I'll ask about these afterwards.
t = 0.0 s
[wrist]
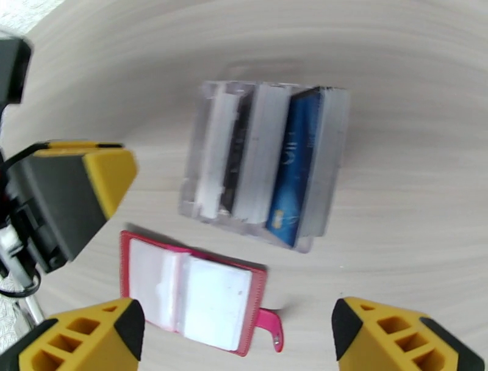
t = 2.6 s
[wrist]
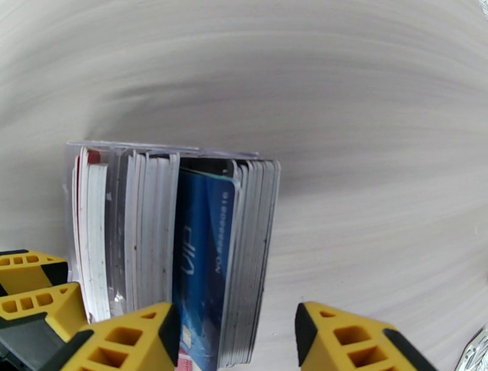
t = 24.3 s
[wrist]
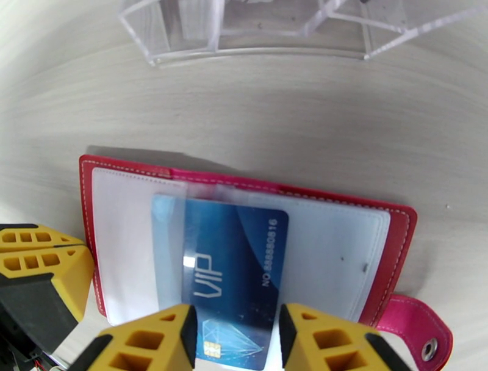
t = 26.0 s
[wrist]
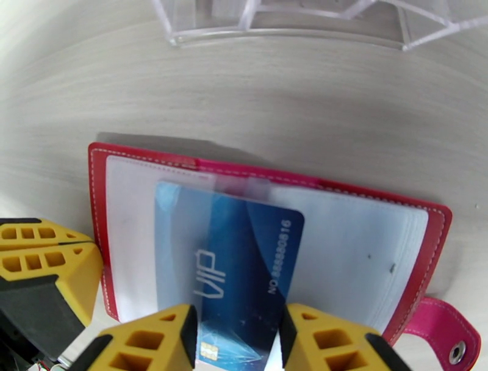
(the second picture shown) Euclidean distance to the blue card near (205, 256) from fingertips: 1 in.
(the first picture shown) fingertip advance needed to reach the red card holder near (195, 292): 4 in.
